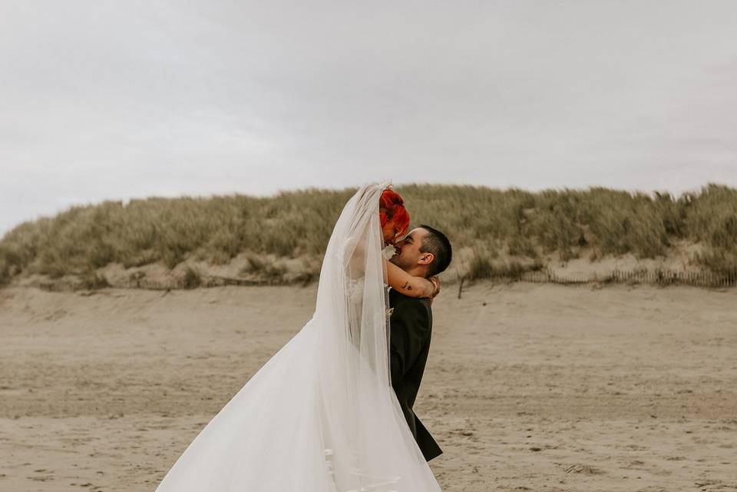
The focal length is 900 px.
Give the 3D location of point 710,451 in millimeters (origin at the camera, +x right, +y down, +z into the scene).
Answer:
(3534, 2122, 9258)

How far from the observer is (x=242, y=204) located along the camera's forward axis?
77.6ft

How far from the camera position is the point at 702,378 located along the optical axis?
1287cm

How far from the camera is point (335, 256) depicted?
4.25m

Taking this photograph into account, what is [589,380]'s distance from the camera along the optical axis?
13.0m

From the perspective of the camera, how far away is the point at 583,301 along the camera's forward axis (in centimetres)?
1627

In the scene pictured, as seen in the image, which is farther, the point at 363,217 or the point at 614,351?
the point at 614,351

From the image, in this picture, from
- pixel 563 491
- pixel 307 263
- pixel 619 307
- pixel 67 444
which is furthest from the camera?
pixel 307 263

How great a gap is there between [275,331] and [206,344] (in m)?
1.29

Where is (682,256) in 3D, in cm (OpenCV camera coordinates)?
(594, 20, 1692)

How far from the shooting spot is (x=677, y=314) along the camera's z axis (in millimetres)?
15562

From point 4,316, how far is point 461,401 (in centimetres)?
1205

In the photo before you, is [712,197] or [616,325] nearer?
[616,325]

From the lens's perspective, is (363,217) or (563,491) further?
(563,491)

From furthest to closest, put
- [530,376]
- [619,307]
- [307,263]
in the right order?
[307,263] → [619,307] → [530,376]

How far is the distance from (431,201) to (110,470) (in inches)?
571

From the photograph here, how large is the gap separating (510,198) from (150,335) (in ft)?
29.1

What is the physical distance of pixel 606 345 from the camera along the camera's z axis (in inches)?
578

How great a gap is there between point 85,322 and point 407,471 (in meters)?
15.8

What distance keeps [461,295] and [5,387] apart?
26.8ft

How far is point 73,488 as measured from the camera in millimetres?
8164

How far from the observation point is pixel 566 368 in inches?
538

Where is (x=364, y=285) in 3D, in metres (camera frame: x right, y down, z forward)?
(-0.02, 0.19, 4.21)
